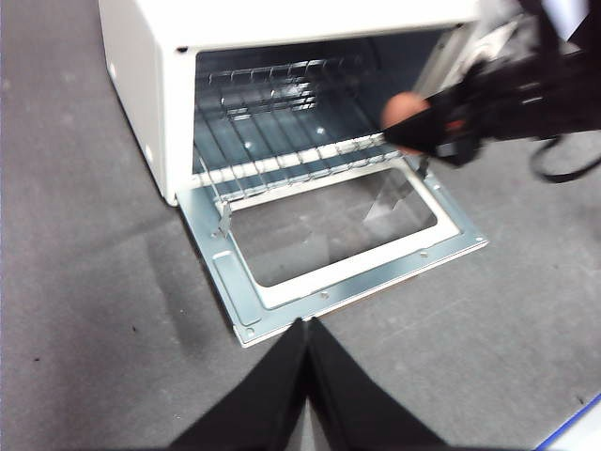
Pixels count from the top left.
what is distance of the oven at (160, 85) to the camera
303mm

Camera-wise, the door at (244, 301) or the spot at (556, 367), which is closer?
the door at (244, 301)

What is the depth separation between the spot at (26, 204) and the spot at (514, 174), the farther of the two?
212mm

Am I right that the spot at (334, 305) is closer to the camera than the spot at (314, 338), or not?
no

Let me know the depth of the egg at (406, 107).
394mm

